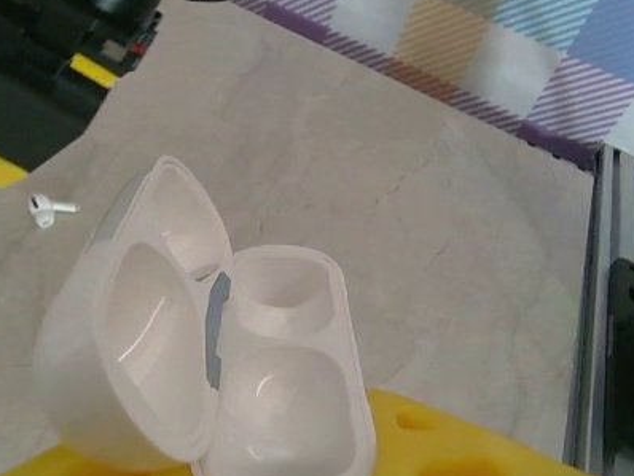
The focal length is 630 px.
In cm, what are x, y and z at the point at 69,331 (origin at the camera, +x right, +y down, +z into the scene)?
(-2.4, 0.9, 6.0)

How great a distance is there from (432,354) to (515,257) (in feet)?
0.488

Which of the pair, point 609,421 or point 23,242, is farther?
point 609,421

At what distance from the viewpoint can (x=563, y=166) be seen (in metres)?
0.671

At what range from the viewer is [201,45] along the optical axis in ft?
2.062

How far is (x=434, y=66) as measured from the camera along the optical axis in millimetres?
754

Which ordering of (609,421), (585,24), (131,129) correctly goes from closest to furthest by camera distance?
(609,421) → (131,129) → (585,24)

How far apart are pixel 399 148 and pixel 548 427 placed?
283mm

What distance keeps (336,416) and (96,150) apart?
444 mm

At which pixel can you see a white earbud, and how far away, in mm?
(51, 209), 410 mm

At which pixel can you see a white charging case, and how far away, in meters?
(284,416), 0.076 meters

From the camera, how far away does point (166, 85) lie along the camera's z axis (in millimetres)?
562

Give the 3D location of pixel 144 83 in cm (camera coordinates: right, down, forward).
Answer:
(-15.7, -14.1, 55.4)

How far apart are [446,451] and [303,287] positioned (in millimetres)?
36

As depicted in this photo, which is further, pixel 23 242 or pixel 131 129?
pixel 131 129

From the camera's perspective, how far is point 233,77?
0.604 meters

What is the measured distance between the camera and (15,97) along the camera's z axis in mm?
248

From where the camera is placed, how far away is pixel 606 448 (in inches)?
16.71

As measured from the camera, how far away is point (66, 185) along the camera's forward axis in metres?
0.438
